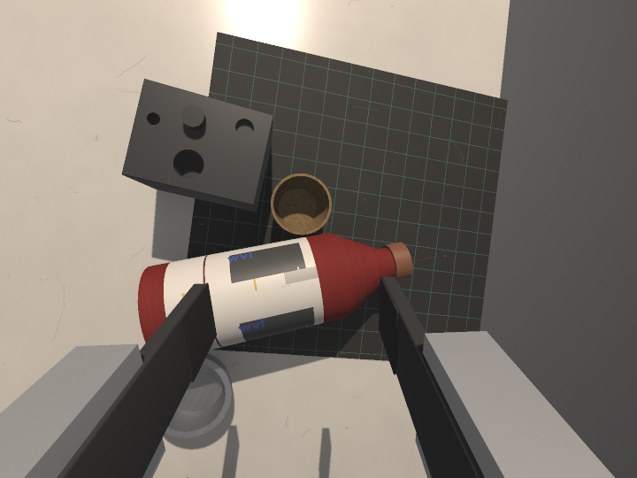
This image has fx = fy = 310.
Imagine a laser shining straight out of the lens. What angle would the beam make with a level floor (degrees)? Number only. 80
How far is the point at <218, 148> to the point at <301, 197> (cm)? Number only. 8
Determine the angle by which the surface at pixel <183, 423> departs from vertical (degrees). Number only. 9
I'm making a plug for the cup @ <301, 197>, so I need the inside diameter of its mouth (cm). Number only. 4
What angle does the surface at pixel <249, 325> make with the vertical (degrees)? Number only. 61
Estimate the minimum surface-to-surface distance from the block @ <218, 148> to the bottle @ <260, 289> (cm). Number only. 3
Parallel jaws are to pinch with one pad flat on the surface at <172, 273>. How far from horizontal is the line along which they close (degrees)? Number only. 36
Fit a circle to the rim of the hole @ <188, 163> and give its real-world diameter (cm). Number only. 2
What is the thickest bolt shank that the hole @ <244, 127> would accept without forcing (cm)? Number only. 1
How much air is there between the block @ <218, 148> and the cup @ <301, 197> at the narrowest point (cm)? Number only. 1
